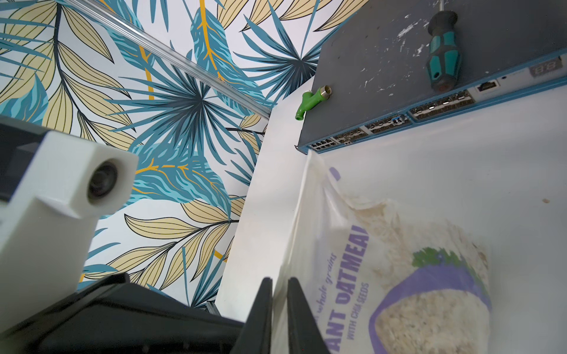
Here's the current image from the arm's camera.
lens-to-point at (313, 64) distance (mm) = 607
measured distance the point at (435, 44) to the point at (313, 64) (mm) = 431
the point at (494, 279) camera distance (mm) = 174
